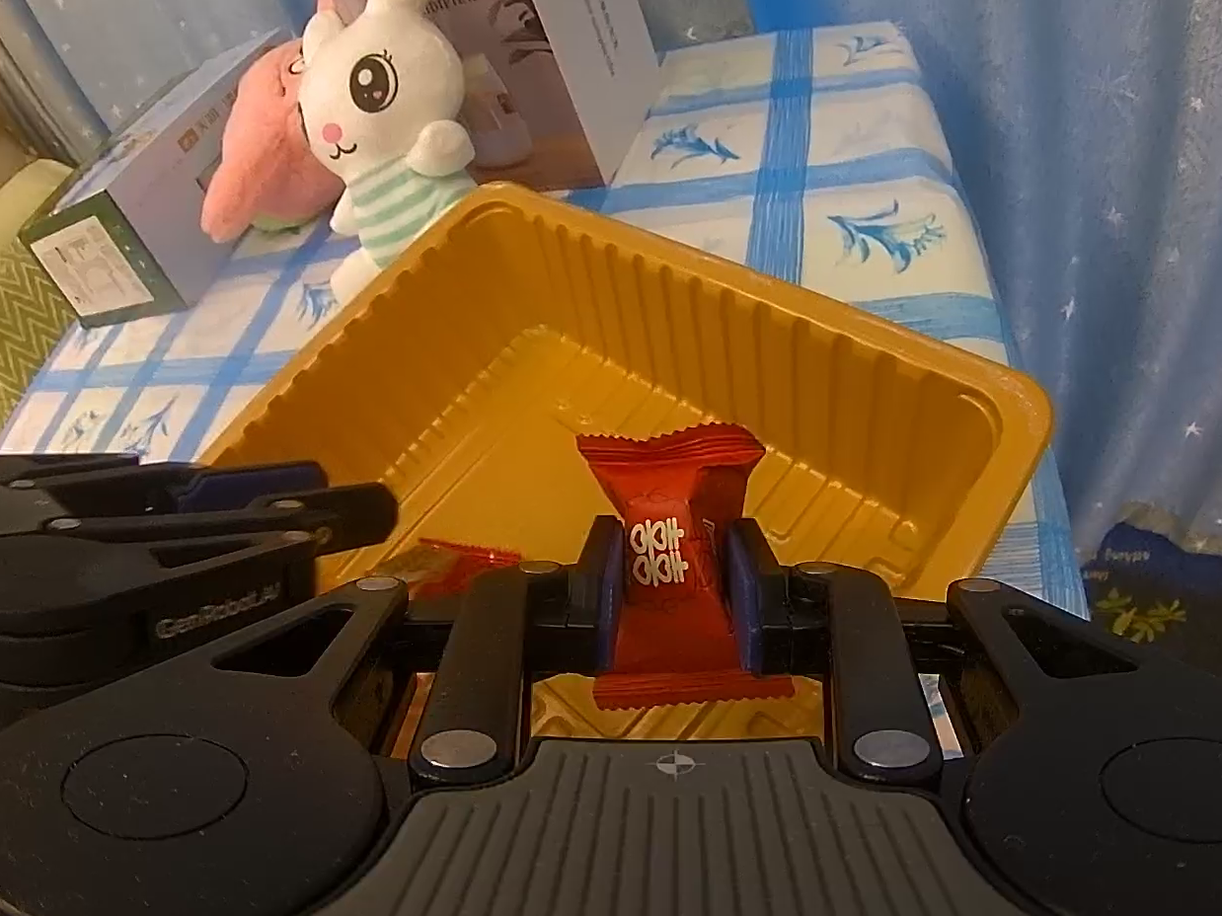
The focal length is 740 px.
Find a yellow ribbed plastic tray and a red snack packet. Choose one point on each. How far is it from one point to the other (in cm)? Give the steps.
Yellow ribbed plastic tray: pixel (676, 254), depth ≈ 26.7 cm
Red snack packet: pixel (670, 514), depth ≈ 13.5 cm
Gap in the image plane ≈ 6.7 cm
Depth gap = 26.7 - 13.5 = 13.2 cm
Distance = sqrt(gap in the image plane^2 + depth gap^2) = sqrt(6.7^2 + 13.2^2) = 14.8 cm
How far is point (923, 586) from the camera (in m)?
0.167
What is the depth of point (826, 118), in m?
0.432
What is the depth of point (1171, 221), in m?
0.479
